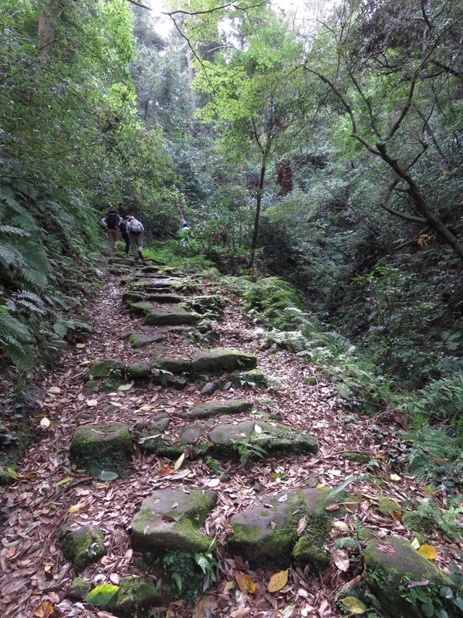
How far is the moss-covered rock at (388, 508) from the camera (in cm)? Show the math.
Opposite edges: (376, 508), (401, 508)
Actual size ≈ 18.7 cm
Size in pixels = 401 − 376 = 25 px
Focal length ≈ 330 px
Distance = focal length × actual size / size in pixels = 330 × 18.7 / 25 = 246.8 cm
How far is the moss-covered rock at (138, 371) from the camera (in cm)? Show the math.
Opposite edges: (125, 370), (151, 370)
Actual size ≈ 32.1 cm
Size in pixels = 151 − 125 = 26 px
Distance = focal length × actual size / size in pixels = 330 × 32.1 / 26 = 407.4 cm
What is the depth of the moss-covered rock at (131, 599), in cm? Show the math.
Opposite edges: (108, 602), (160, 601)
Actual size ≈ 30.3 cm
Size in pixels = √((160 − 108)² + (602 − 601)²) = 52 px
Distance = focal length × actual size / size in pixels = 330 × 30.3 / 52 = 192.3 cm
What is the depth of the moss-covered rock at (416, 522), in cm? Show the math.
Opposite edges: (402, 517), (434, 527)
Actual size ≈ 24.4 cm
Size in pixels = √((434 − 402)² + (527 − 517)²) = 34 px
Distance = focal length × actual size / size in pixels = 330 × 24.4 / 34 = 236.8 cm
